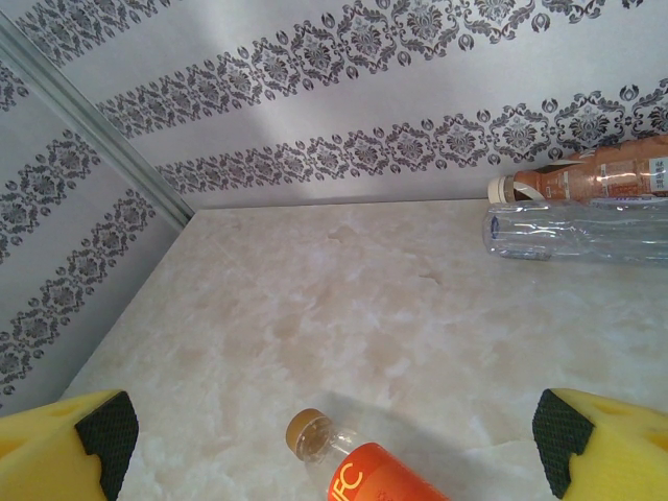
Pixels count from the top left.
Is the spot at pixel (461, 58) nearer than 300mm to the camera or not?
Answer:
Nope.
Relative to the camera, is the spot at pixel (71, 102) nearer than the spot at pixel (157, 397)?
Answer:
Nope.
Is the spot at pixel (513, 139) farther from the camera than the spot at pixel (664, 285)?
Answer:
Yep.
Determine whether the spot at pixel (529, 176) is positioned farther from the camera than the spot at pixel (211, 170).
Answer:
Nope.
